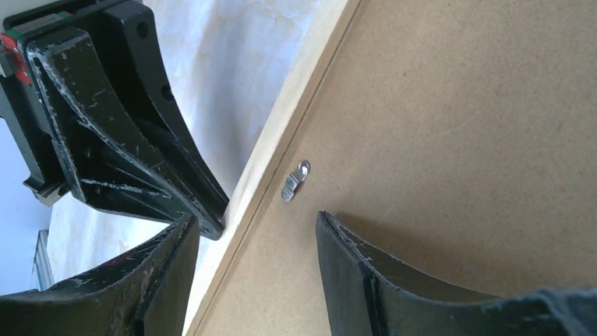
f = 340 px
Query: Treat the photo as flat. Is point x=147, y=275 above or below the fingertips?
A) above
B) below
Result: B) below
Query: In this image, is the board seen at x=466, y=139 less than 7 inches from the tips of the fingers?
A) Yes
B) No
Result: A) Yes
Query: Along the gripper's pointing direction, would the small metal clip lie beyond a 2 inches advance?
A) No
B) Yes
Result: A) No
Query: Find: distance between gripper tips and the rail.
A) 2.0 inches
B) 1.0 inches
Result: A) 2.0 inches
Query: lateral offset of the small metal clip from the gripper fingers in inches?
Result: right 0.7 inches
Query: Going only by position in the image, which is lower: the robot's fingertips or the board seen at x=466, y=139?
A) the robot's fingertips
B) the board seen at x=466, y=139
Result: A) the robot's fingertips
